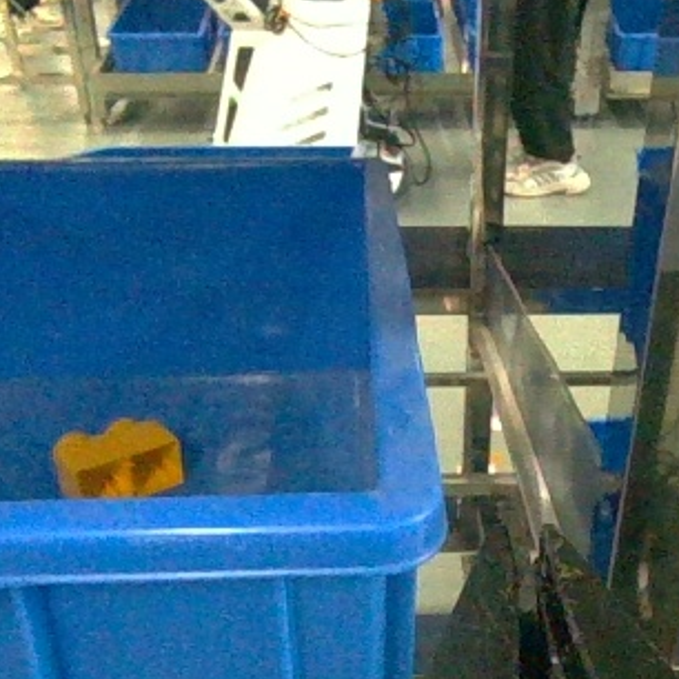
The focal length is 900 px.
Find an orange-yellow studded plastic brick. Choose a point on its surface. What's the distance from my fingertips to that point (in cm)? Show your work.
Where the fingertips would meet: pixel (521, 563), depth ≈ 10.0 cm
Orange-yellow studded plastic brick: pixel (118, 458), depth ≈ 52.2 cm
Forward = object depth - fingertip depth = 52.2 - 10.0 = 42.2 cm
Right of the fingertips ≈ -19.7 cm
Down from the fingertips ≈ 3.4 cm
Distance = sqrt(forward^2 + right^2 + down^2) = sqrt(42.2^2 + (-19.7)^2 + 3.4^2) = 46.7 cm
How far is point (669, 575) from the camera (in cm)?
39.9
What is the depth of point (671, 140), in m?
0.299
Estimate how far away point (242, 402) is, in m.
0.661
